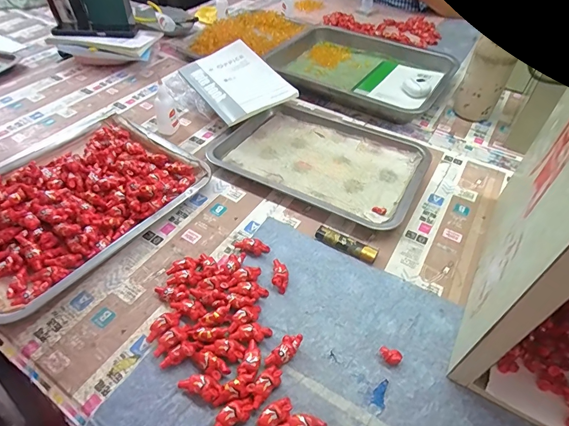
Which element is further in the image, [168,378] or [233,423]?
[168,378]

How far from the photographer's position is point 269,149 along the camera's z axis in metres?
0.59

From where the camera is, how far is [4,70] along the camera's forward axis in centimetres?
81.0

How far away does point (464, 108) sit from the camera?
2.093 ft

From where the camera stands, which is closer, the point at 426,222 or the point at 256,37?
the point at 426,222

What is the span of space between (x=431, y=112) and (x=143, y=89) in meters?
0.56

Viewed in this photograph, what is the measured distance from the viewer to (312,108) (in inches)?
26.86

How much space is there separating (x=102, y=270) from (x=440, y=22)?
987 mm

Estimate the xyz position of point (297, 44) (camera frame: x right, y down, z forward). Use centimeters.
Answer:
(2.9, -38.9, 81.8)

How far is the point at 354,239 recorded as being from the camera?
449 mm

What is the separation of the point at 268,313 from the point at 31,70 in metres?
0.83

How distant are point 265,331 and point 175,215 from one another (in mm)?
209

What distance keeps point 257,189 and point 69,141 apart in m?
0.33

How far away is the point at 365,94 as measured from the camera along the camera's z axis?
27.71 inches

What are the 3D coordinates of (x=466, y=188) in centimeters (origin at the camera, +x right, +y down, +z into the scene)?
(27.3, -3.7, 53.2)

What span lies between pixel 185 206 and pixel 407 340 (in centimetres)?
32.6

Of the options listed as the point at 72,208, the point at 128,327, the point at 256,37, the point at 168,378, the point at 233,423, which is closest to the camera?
the point at 233,423

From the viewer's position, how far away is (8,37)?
3.398 ft

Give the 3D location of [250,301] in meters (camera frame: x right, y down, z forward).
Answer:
(-0.037, 0.096, 0.382)

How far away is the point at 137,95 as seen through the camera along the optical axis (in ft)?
2.30

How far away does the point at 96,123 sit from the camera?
599 millimetres

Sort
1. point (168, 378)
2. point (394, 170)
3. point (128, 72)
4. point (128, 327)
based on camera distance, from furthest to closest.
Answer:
point (128, 72)
point (394, 170)
point (128, 327)
point (168, 378)
